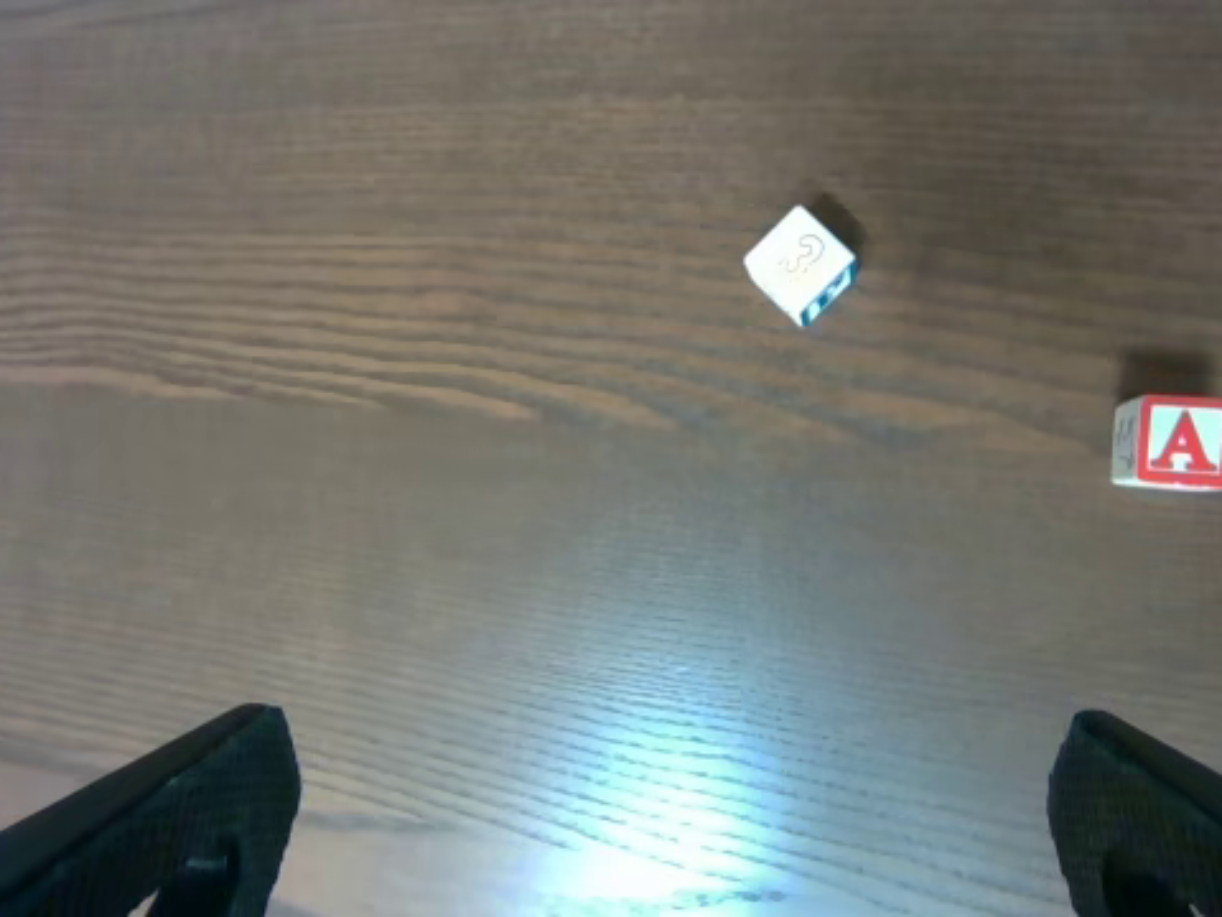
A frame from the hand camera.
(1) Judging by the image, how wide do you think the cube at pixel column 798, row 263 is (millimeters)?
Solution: 35
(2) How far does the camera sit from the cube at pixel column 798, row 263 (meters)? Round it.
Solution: 0.31
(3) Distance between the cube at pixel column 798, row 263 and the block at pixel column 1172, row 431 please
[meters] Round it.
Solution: 0.14
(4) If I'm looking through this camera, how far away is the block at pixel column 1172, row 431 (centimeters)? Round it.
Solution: 27
